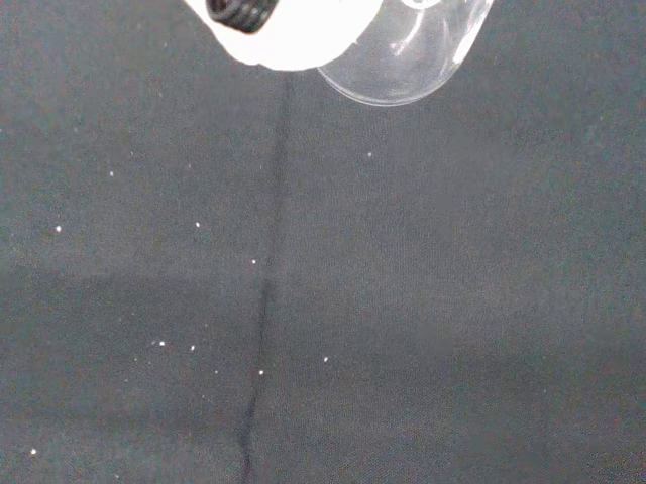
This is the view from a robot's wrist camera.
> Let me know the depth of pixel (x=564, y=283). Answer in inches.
The depth is 11.0 in.
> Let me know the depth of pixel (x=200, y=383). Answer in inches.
The depth is 9.9 in.
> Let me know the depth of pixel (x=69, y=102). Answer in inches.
The depth is 11.8 in.
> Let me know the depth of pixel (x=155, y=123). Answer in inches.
The depth is 11.8 in.
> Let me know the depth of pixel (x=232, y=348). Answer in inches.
The depth is 10.2 in.
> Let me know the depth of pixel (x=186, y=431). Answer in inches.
The depth is 9.6 in.
